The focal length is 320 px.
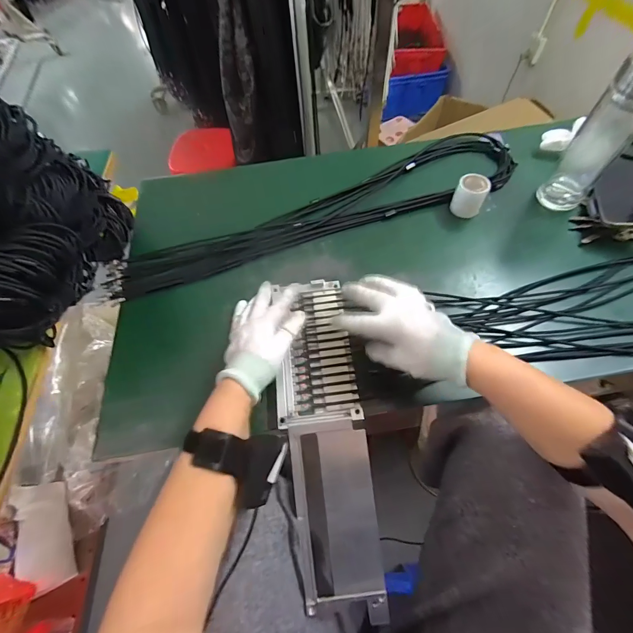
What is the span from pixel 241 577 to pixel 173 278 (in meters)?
0.393

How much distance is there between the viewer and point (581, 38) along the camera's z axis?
108.0 cm

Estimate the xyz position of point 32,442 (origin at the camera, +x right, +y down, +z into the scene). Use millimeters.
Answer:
(-397, 177, 448)

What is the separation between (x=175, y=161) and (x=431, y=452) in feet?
4.412

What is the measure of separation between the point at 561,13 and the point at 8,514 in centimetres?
212.2

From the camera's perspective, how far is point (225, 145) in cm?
137.6

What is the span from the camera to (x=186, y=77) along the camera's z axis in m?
1.266

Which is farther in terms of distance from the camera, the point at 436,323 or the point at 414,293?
the point at 414,293

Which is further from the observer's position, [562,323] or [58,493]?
[58,493]

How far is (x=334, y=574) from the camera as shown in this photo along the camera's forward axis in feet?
1.163

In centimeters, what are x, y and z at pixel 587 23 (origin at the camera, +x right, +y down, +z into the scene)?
(89.3, -96.6, 105.8)

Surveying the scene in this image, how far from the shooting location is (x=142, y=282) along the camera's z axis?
1.583 ft

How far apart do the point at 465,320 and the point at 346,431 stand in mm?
222

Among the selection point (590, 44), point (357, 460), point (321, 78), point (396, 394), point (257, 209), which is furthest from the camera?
point (321, 78)

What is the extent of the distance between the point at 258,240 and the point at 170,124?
7.372 ft

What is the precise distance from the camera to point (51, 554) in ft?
1.990

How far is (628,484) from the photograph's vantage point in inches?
9.35

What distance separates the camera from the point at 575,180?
523 millimetres

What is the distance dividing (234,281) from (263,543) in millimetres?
342

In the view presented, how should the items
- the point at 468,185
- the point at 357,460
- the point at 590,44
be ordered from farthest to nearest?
the point at 590,44
the point at 468,185
the point at 357,460

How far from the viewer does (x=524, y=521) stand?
33.7 cm

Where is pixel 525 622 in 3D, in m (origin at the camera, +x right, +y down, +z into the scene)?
(0.210, 0.308, 0.323)

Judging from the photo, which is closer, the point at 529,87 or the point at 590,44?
the point at 590,44
